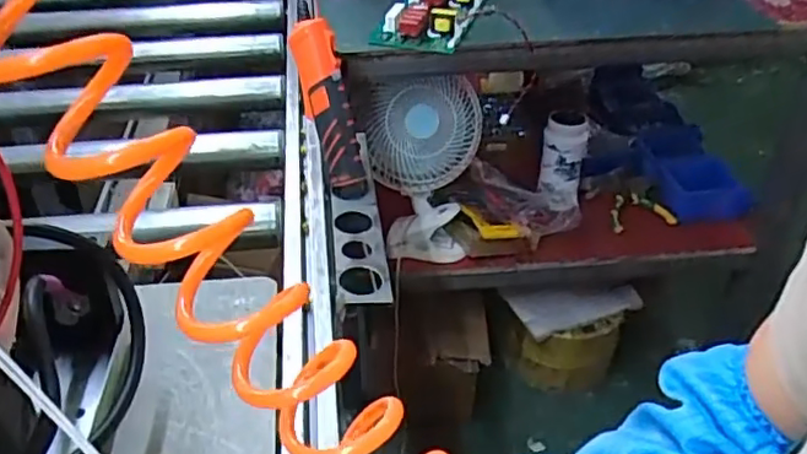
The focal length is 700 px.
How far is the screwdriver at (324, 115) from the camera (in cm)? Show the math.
Opposite edges: (306, 19), (348, 189)
Actual size across the line of sight: about 19.1 cm
Apparent size = sqrt((348 - 306)^2 + (189 - 19)^2) = 175 px
Depth = focal length * actual size / apparent size = 700 * 19.1 / 175 = 76.4 cm
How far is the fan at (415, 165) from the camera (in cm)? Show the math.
Opposite edges: (425, 75), (425, 262)
Actual size across the line of sight: about 30.8 cm
Apparent size = 262 - 75 = 187 px
Depth = focal length * actual size / apparent size = 700 * 30.8 / 187 = 115.3 cm
